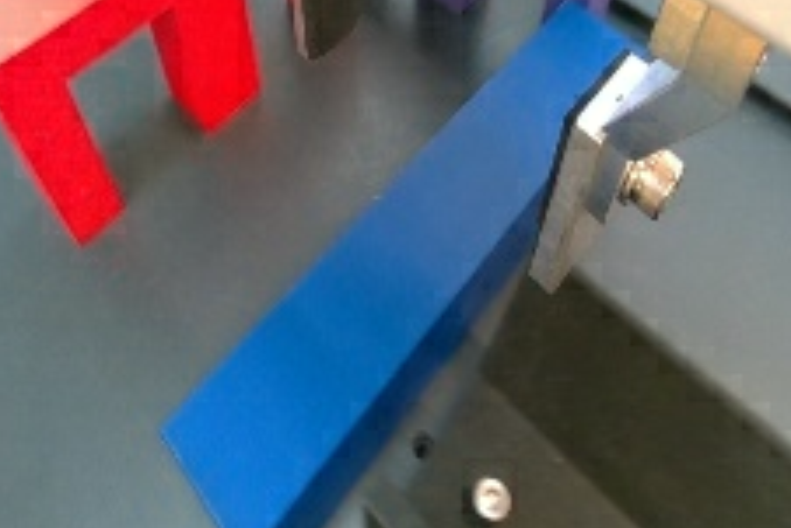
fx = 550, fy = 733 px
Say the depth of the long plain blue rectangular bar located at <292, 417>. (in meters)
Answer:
Approximately 0.147 metres
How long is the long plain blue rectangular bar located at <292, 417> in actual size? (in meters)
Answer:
Approximately 0.195 metres
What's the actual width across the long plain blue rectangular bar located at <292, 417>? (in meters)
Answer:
Approximately 0.048 metres
